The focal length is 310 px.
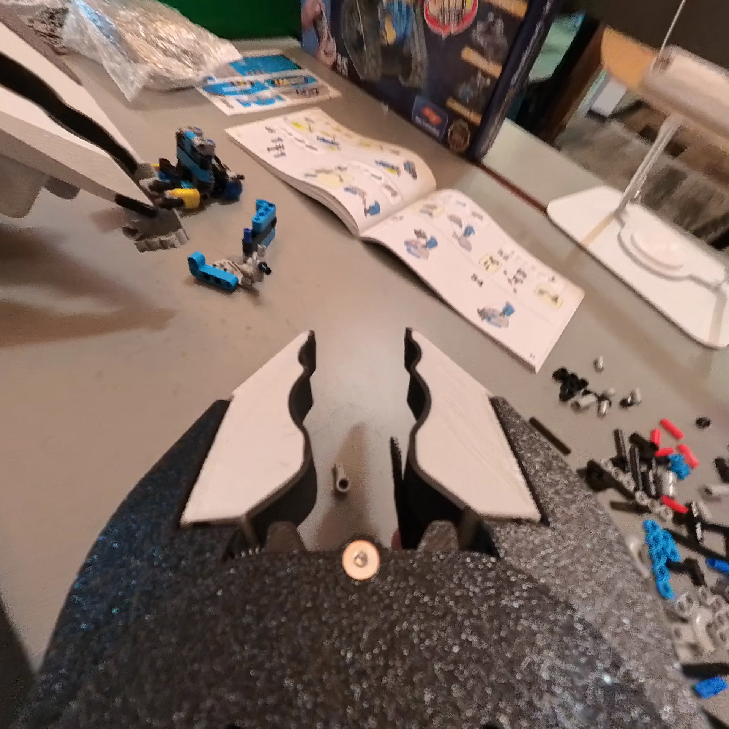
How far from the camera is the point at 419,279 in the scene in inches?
10.21

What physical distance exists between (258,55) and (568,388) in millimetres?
553

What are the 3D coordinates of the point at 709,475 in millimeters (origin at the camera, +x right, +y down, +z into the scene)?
(243, 78, 216)

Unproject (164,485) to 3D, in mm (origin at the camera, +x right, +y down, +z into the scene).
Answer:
(-44, 27, 68)

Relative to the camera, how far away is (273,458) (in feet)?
0.242

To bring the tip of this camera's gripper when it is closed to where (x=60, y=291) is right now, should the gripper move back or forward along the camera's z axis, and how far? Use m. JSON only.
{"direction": "forward", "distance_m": 0.036}

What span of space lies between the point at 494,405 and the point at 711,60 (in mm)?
341

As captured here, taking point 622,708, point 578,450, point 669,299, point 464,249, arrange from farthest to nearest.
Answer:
point 669,299 > point 464,249 > point 578,450 > point 622,708

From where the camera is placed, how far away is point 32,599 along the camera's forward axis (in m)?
0.121

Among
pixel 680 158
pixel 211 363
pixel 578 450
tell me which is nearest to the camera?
pixel 211 363

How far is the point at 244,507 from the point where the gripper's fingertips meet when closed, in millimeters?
102

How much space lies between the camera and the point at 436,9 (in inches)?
12.24

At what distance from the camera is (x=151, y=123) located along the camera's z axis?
11.43 inches

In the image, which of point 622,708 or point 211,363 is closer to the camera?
point 622,708

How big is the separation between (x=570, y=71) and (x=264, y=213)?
69.45 inches

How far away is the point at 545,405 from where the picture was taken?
0.219 m

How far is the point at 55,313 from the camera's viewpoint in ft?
0.592

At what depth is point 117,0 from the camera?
29.5 centimetres

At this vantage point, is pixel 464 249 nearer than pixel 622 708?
No

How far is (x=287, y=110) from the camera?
35.5cm

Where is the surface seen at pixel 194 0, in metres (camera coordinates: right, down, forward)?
(-0.202, -0.432, 0.364)

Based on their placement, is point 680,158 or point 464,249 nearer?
point 464,249

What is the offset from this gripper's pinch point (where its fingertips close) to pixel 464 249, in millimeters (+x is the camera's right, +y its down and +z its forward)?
(92, -90, 126)

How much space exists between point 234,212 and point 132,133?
0.134 meters

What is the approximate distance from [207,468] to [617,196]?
566 mm

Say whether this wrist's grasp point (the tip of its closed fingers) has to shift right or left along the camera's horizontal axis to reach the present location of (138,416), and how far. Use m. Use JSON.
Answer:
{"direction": "left", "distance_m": 0.119}

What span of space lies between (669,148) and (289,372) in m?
4.199
